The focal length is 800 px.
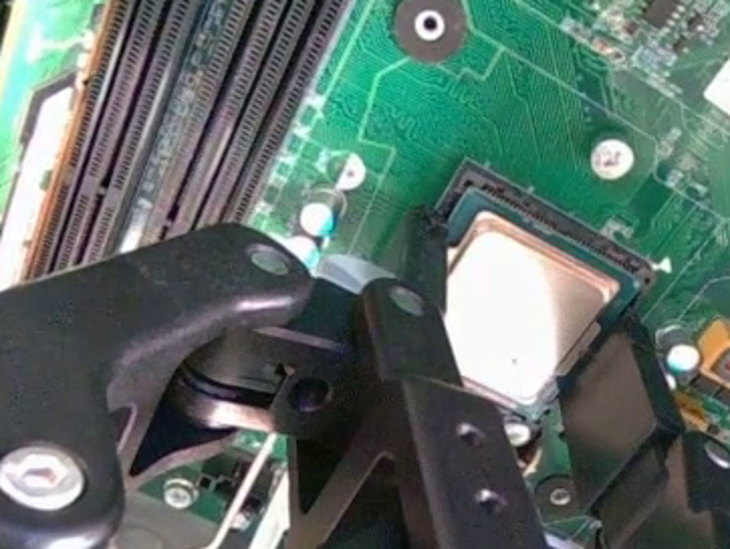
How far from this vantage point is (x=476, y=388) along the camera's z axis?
15.9 cm

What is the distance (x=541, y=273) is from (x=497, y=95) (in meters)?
0.033

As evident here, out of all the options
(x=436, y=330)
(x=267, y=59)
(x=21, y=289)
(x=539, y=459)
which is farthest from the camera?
(x=539, y=459)

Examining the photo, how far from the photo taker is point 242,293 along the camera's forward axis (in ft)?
0.328

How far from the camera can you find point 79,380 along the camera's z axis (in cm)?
7.7

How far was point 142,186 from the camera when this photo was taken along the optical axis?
152 millimetres

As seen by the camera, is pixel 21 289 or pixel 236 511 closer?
pixel 21 289

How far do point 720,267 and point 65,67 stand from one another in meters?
0.118

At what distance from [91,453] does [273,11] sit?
86 mm

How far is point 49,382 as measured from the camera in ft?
0.246

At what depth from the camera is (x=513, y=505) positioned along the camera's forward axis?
0.256 feet

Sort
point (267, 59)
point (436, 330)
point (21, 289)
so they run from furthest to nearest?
point (267, 59) > point (436, 330) > point (21, 289)

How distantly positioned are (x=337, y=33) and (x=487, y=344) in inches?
2.45

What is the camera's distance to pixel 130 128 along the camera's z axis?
14.5 cm

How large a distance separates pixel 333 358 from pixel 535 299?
2.19 inches

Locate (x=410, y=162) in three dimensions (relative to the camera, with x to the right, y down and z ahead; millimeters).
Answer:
(9, -20, 147)

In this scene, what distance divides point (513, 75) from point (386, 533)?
0.088 metres

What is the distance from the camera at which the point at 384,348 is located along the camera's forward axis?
0.099 metres

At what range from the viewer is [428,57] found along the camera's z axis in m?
0.138

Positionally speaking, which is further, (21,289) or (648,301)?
(648,301)

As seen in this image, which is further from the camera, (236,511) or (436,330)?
(236,511)

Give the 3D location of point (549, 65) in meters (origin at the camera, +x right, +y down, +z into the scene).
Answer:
(0.031, -0.035, 0.136)

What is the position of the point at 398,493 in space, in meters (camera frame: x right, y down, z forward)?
(0.004, 0.024, 0.086)
